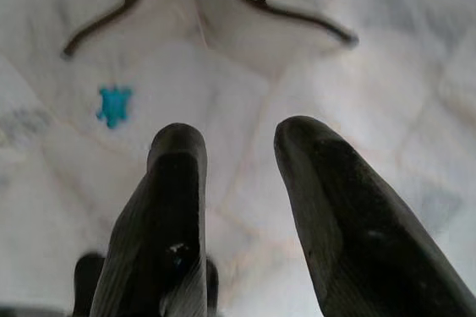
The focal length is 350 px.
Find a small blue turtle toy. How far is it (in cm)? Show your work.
Position in the image: (116, 98)
Opposite edges: (111, 129), (116, 87)
Size in the image = sqrt((116 - 111)^2 + (129 - 87)^2) = 42 px
True size ≈ 9.1 cm
Depth = focal length * true size / size in the image = 350 * 9.1 / 42 = 75.8 cm
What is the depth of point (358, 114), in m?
0.685
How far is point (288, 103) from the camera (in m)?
0.700
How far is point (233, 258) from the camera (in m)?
0.638
